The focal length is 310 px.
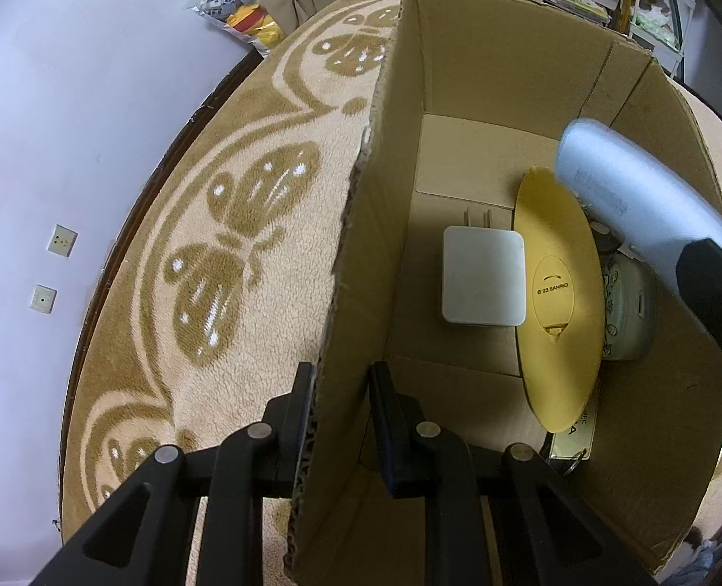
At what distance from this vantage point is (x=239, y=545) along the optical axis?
0.129ft

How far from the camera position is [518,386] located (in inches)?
5.95

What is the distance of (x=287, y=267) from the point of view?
207 mm

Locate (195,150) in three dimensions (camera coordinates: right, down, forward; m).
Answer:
(-0.181, -0.159, 0.281)

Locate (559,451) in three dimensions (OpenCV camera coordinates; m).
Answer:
(0.114, 0.089, 0.131)

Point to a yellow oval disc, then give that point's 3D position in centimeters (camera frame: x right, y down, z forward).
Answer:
(557, 295), at (10.0, 0.2, 13.4)

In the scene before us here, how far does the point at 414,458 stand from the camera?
70 mm

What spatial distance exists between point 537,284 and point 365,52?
28.9cm

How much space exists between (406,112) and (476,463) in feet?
0.445

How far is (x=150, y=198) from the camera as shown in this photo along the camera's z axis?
85.5 centimetres

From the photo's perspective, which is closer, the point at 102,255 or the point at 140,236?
the point at 140,236

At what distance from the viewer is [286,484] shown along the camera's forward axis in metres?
0.063

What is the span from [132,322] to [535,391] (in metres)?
0.334

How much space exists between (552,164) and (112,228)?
45.46 inches

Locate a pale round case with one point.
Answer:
[630, 305]

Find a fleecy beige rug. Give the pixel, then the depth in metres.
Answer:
(257, 206), 0.231 metres

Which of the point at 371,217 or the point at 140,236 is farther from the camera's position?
the point at 140,236

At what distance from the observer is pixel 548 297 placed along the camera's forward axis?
0.449 feet

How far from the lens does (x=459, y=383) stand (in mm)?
158

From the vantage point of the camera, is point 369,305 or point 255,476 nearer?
point 255,476

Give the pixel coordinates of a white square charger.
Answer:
(485, 276)
